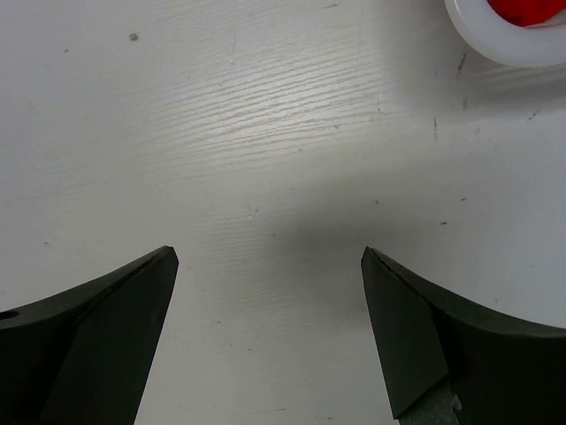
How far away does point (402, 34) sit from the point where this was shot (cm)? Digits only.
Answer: 23.1
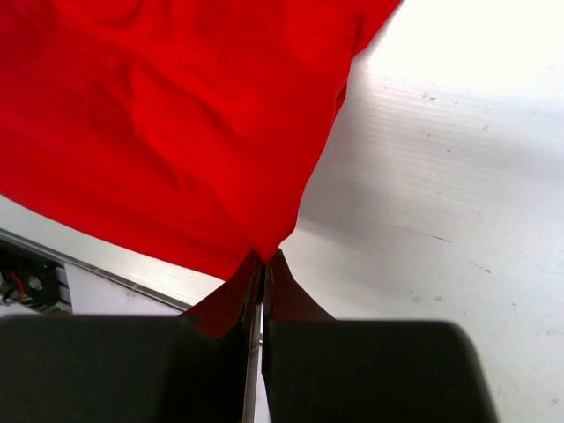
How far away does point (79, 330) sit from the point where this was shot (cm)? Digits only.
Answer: 3.3
